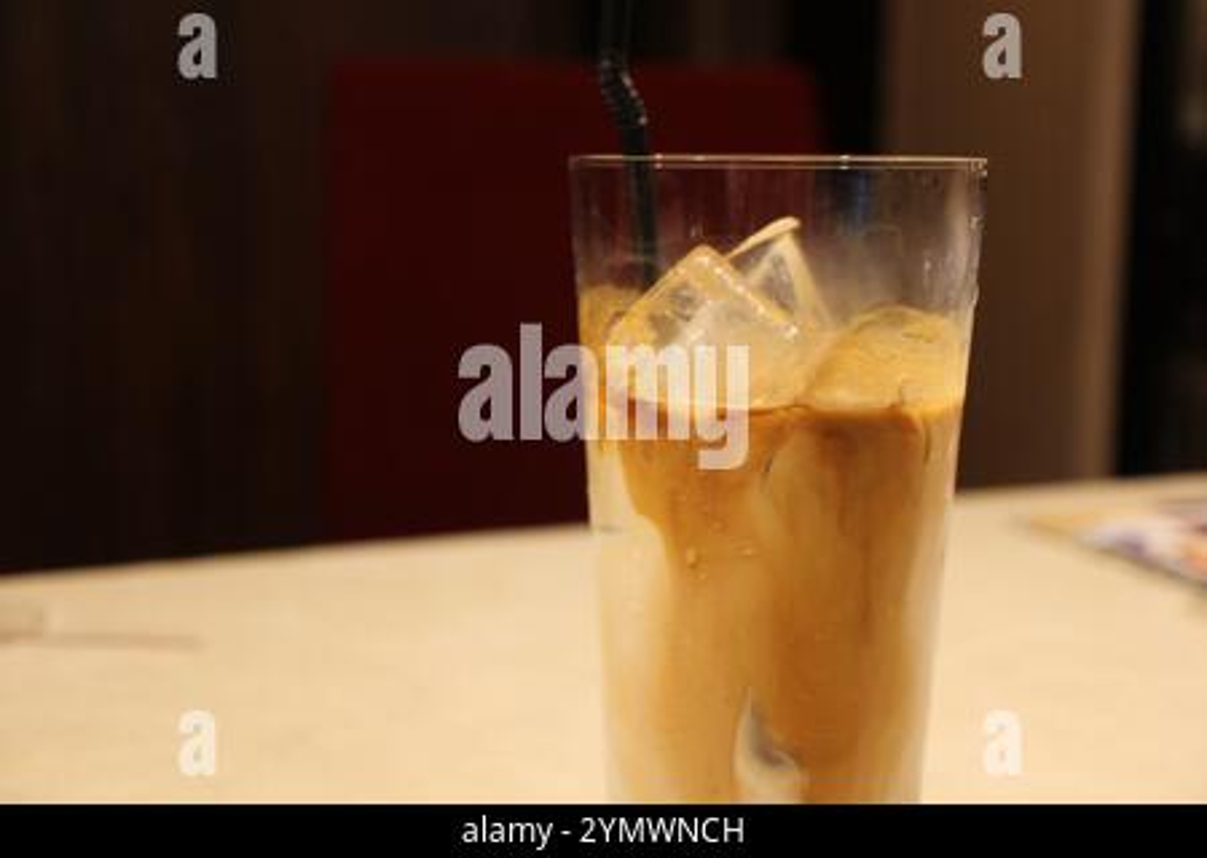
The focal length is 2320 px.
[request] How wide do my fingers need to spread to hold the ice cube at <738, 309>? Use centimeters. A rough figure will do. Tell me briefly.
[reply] About 3 cm across.
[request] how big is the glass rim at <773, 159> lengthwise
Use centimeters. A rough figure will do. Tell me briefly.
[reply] around 8 cm
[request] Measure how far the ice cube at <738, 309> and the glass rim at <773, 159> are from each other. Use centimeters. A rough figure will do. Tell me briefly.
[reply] Estimated: 3 cm.
